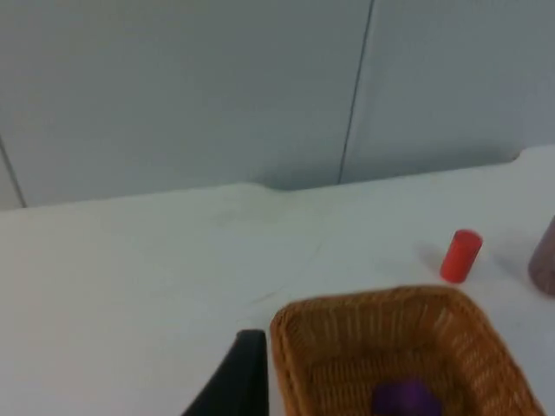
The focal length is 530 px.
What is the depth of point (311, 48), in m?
0.609
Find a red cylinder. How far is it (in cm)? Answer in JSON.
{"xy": [465, 246], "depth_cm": 56.6}
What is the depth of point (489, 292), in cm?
60.0
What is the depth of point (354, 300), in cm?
49.9
